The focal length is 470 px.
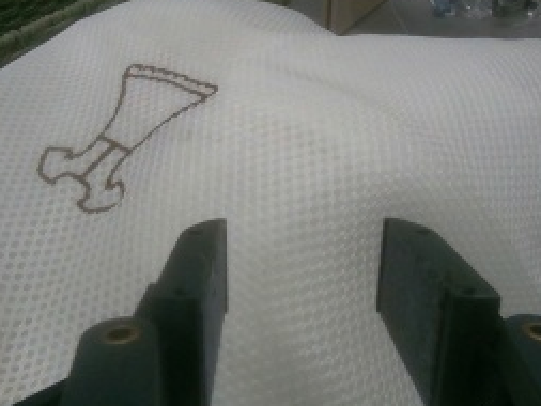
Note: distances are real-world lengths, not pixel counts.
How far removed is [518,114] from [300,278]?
10.1 centimetres

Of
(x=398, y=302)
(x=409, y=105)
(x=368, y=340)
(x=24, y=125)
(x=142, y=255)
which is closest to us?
(x=398, y=302)

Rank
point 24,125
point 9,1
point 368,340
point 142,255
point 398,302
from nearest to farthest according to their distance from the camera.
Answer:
point 398,302 < point 368,340 < point 142,255 < point 24,125 < point 9,1

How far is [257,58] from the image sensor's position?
0.633ft

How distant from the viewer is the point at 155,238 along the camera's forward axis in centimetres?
14.0

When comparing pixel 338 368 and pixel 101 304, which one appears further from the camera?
pixel 101 304

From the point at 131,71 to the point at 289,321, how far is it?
0.139 meters

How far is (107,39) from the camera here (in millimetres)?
215

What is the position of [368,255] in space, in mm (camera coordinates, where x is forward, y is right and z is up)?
(126, 27, -14)

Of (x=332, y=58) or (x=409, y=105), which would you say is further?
(x=332, y=58)

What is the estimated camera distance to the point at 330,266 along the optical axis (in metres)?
0.123

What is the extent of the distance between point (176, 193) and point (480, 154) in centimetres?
9.7

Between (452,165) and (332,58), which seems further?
(332,58)

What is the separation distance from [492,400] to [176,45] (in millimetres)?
187

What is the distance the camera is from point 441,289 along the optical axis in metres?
0.073

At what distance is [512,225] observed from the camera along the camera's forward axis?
0.475 feet

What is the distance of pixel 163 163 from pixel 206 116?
0.080 feet

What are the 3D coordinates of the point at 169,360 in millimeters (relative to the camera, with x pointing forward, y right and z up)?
(71, -16, -25)

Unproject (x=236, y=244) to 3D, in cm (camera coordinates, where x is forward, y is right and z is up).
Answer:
(12.8, -1.0, -1.2)

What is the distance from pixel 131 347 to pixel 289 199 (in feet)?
0.254

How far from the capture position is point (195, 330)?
71mm

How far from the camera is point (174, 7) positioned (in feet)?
0.752

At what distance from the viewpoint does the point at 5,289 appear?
0.135 metres
